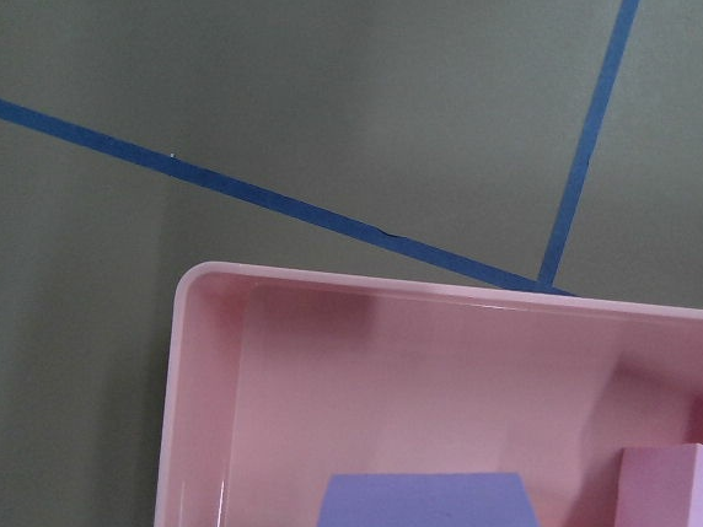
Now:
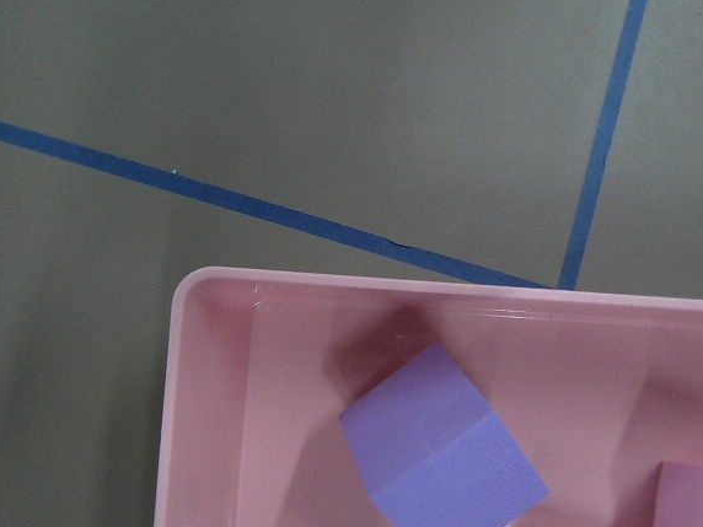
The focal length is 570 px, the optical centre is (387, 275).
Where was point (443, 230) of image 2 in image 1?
[431, 222]
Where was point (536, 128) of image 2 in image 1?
[525, 125]
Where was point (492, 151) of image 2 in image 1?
[481, 147]
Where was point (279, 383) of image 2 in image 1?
[271, 363]
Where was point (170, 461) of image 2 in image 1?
[172, 441]
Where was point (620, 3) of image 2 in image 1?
[612, 4]
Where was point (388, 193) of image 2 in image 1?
[380, 184]
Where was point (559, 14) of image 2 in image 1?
[553, 12]
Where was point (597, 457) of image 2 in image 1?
[566, 438]
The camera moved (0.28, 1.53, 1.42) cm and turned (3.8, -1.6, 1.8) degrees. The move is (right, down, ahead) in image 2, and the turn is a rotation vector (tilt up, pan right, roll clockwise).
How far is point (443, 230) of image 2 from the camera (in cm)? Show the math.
In image 1: (431, 222)
Lens distortion: small
Without the rotation = (431, 222) rotated by (-3.8, 1.6, -1.8) degrees = (446, 258)
Parallax in y = 258 - 230 = 28 px
Pixels from centre = 258 - 275 = -17 px
Depth = (focal length × move down - pixels from centre × move ahead) / parallax = (570 × 1.53 - (-17) × 1.42) / 28 = (872.1 - (-24.14)) / 28 = 896.24 / 28 = 32.0 cm
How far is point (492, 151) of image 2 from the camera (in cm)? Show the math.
In image 1: (481, 147)
Lens distortion: small
Without the rotation = (481, 147) rotated by (-3.8, 1.6, -1.8) degrees = (493, 183)
Parallax in y = 183 - 151 = 32 px
Pixels from centre = 183 - 275 = -92 px
Depth = (focal length × move down - pixels from centre × move ahead) / parallax = (570 × 1.53 - (-92) × 1.42) / 32 = (872.1 - (-130.64)) / 32 = 1002.74 / 32 = 31.3 cm
